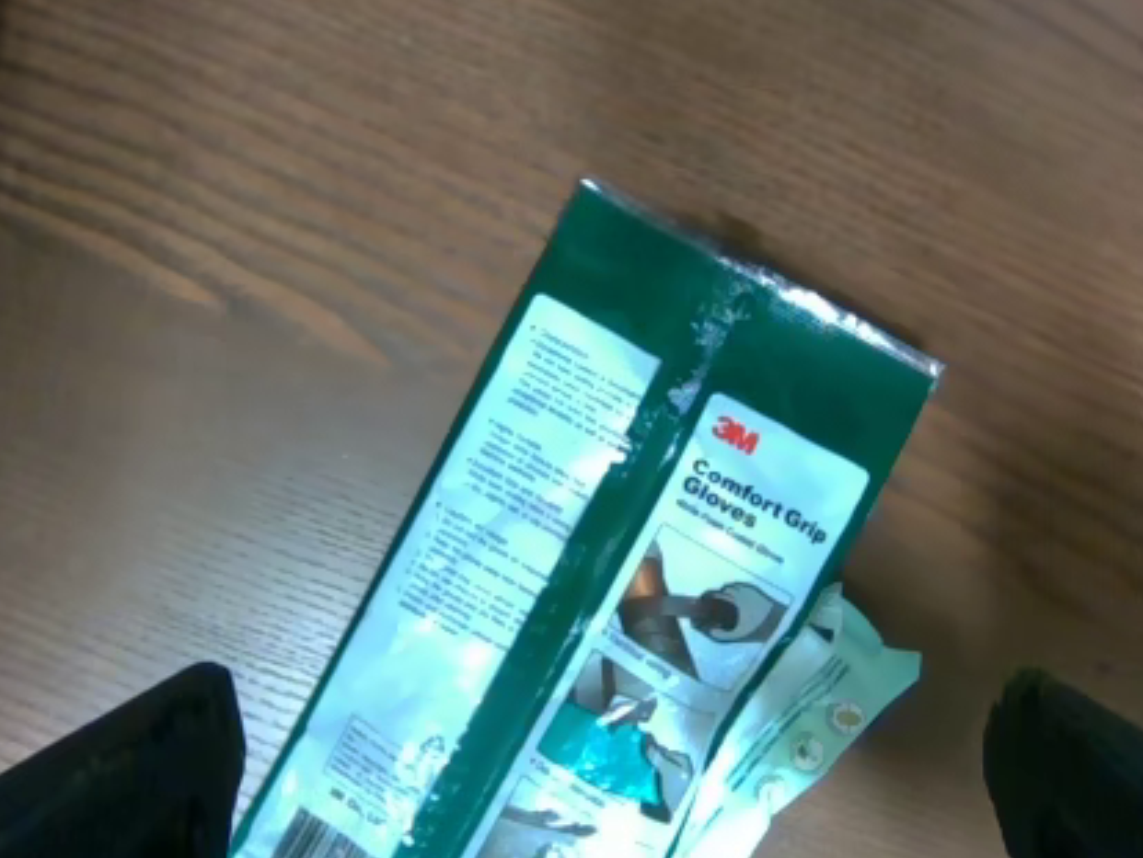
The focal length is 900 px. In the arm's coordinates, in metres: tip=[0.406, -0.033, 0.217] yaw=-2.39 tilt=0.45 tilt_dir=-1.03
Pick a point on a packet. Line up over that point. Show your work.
Packet: at (686, 423)
Spot straight below the gripper: (542, 488)
Offset right in the image ~ 0.047 m
Offset up in the image ~ 0.023 m
Image right, in the arm's axes = (cos(yaw), sin(yaw)) = (cos(-2.39), sin(-2.39)) = (-0.731, -0.683)
Image up, in the arm's axes = (-sin(yaw), cos(yaw)) = (0.683, -0.731)
Move = offset right * image right + offset up * image up = 0.047 * (-0.731, -0.683) + 0.023 * (0.683, -0.731) = (-0.019, -0.049) m
New position = tip + move = (0.406, -0.033) + (-0.019, -0.049) = (0.387, -0.082) m
Distance to move = sqrt((-0.019)**2 + (-0.049)**2) = 0.053 m
Lined up to begin with (within 0.02 m)? 0.053 >= 0.02, so no
